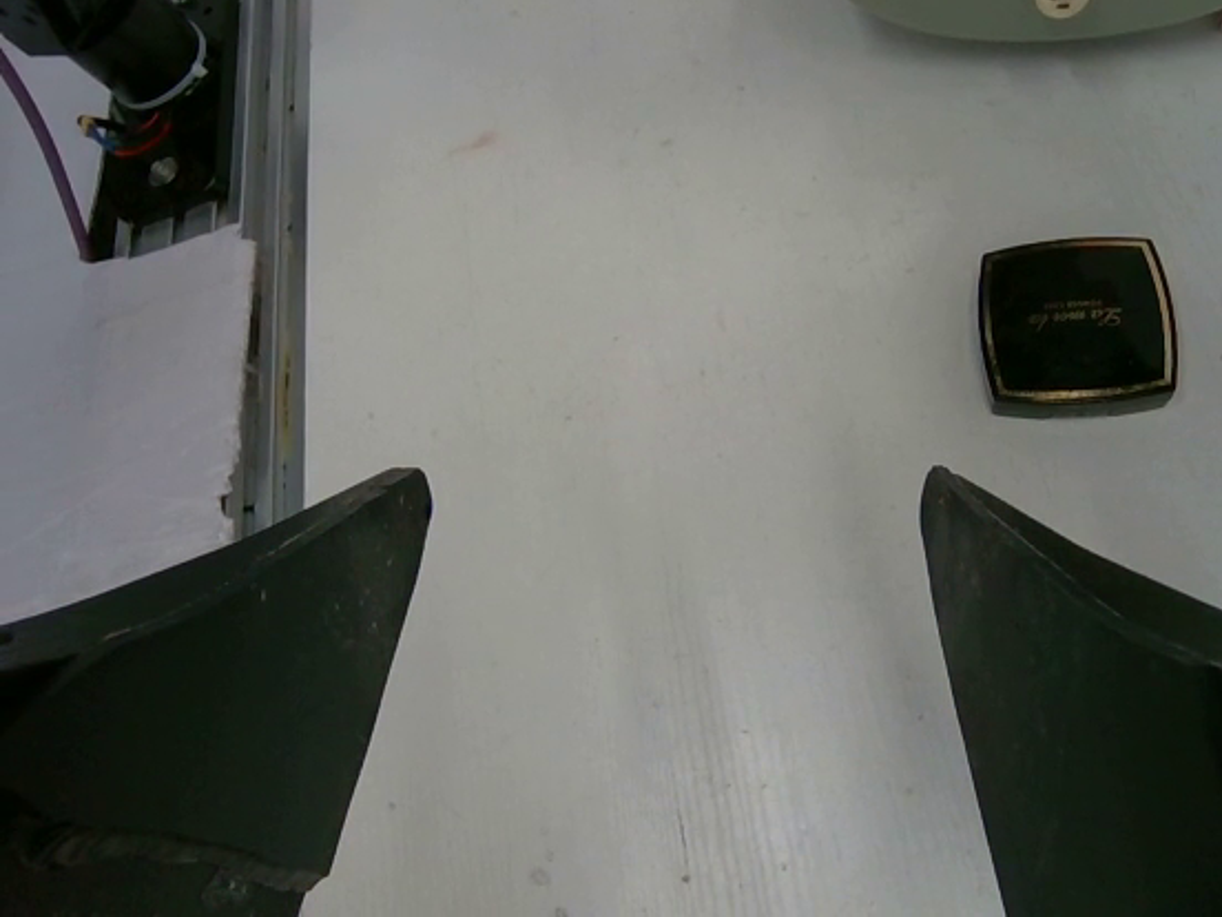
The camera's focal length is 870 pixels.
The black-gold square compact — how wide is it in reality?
6.6 cm
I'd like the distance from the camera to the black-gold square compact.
31.5 cm
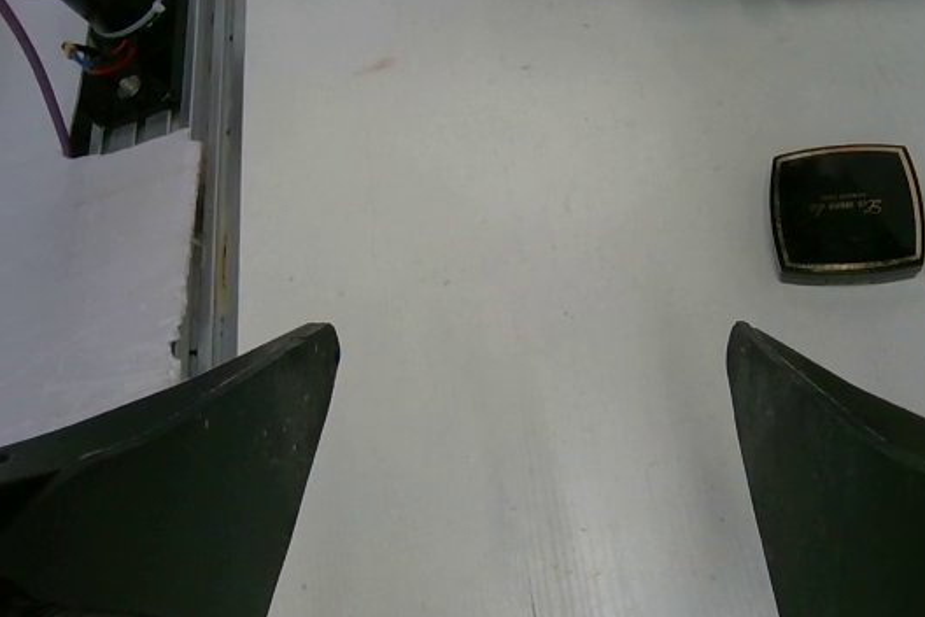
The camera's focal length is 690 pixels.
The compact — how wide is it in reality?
6.6 cm
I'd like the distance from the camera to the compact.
31.8 cm
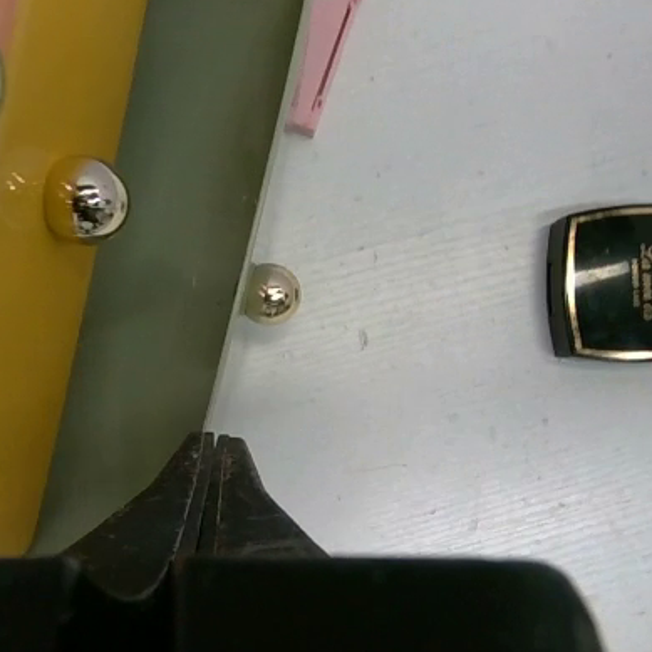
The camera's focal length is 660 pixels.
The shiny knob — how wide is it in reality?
2.1 cm
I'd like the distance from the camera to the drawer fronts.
24.6 cm
